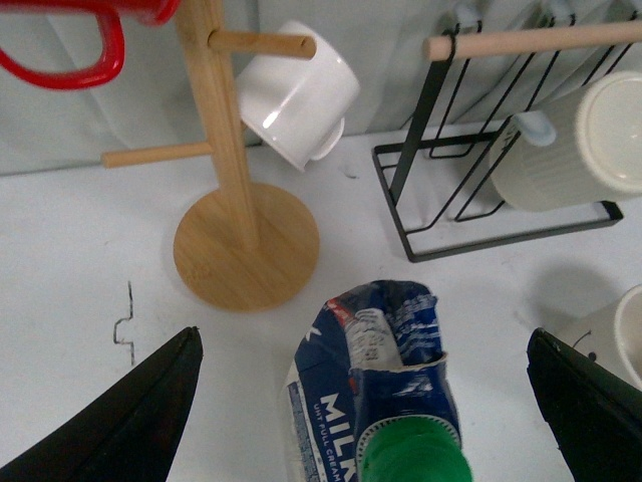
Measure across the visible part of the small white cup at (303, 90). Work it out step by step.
Actual span ≈ 6.6 cm
Edge pixels: (261, 139), (336, 53)
Span in pixels = √((336 - 261)² + (139 - 53)²) = 114 px
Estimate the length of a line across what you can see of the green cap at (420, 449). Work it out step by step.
Actual span ≈ 2.5 cm
Edge pixels: (365, 449), (459, 449)
Span in pixels = 459 - 365 = 94 px
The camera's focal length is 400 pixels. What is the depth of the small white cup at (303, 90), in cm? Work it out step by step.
Distance = focal length · actual span / span in pixels = 400 · 6.6 / 114 = 23.2 cm
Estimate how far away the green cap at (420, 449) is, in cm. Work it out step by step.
Distance = focal length · actual span / span in pixels = 400 · 2.5 / 94 = 10.6 cm
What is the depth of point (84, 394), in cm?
29.8
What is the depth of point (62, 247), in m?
0.351
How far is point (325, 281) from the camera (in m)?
0.352
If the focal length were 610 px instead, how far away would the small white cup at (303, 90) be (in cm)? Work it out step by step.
Distance = focal length · actual span / span in pixels = 610 · 6.6 / 114 = 35.3 cm
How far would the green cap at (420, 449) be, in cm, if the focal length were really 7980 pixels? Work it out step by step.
Distance = focal length · actual span / span in pixels = 7980 · 2.5 / 94 = 212.2 cm
